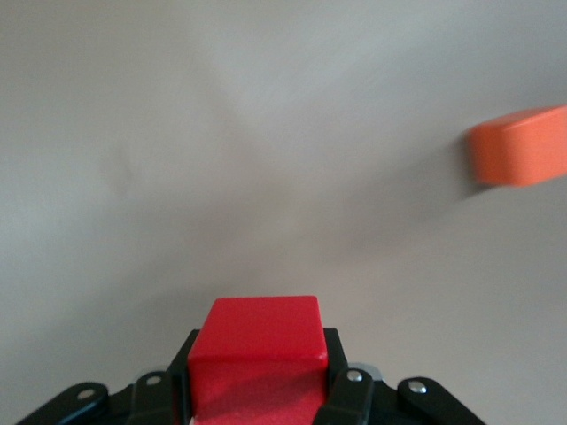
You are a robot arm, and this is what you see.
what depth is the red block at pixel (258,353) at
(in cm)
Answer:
11.9 centimeters.
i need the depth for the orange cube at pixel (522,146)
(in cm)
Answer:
24.8 centimeters.
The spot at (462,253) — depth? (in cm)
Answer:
30.9 centimeters.
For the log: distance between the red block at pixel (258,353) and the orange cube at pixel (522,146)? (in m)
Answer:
0.244 meters.
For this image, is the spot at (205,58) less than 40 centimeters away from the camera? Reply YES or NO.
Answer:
YES.
